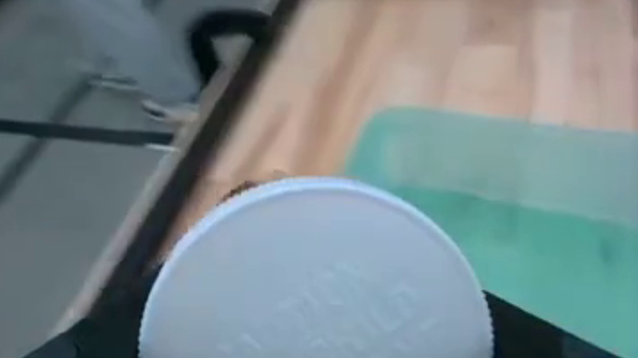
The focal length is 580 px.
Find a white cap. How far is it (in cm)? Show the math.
Pixel: (313, 346)
Endpoints: (140, 341), (490, 341)
Span in pixels = 490 − 140 = 350 px
Physical span ≈ 4.5 cm
Depth = focal length × physical span / span in pixels = 580 × 4.5 / 350 = 7.5 cm
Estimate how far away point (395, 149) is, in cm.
40.6
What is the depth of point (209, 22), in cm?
61.1
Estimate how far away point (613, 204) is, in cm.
37.2
